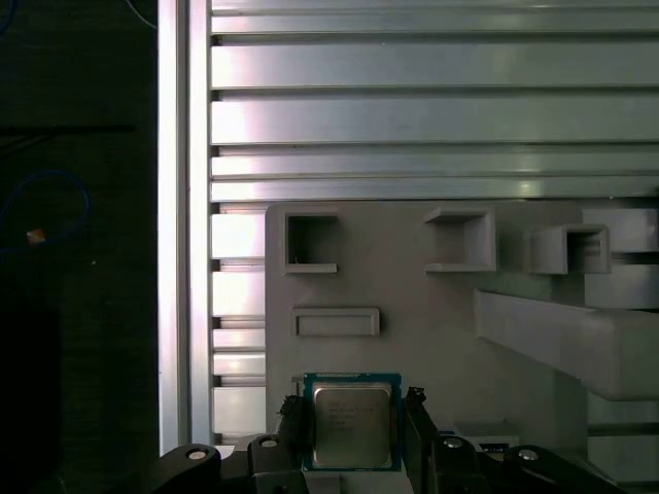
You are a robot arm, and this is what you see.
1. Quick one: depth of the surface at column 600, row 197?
roughly 11.3 inches
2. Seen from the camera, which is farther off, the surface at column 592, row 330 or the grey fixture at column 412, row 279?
the grey fixture at column 412, row 279
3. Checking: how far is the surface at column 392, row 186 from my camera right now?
roughly 11.3 inches
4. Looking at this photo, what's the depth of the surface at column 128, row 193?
roughly 44.8 inches
